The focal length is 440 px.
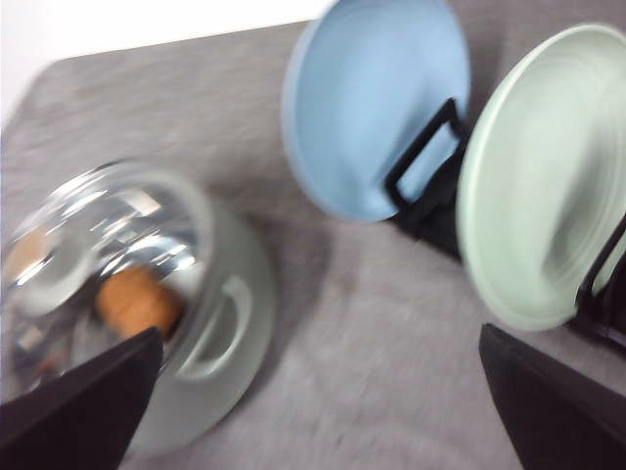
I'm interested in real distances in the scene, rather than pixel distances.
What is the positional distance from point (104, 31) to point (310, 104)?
0.619m

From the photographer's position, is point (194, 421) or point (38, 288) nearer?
point (38, 288)

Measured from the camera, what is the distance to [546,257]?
0.345m

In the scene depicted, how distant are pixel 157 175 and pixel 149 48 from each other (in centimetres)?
47.4

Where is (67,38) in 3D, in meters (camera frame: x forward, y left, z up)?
(0.820, 0.471, 0.360)

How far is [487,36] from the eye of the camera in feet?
1.693

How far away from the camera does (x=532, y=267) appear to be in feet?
1.108

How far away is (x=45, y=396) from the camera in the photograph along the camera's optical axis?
0.273ft

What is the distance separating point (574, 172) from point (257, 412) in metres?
0.337

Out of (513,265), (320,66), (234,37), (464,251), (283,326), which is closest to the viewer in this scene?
(464,251)

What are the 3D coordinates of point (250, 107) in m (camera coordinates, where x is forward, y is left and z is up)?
(0.608, 0.097, 0.174)

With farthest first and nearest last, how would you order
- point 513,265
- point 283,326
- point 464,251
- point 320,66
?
point 283,326 > point 320,66 > point 513,265 > point 464,251

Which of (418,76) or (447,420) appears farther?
(418,76)

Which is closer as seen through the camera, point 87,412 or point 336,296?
point 87,412

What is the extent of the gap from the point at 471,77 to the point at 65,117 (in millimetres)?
667

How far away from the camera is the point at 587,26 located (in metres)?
0.268

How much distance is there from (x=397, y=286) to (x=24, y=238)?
312 mm

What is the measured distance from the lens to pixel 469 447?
341 mm

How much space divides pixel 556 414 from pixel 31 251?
355 millimetres

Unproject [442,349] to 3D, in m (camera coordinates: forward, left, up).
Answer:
(0.381, -0.104, -0.099)

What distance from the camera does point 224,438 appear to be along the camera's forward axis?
0.413 metres

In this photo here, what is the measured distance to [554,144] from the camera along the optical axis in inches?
12.54

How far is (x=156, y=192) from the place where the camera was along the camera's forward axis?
1.382 feet
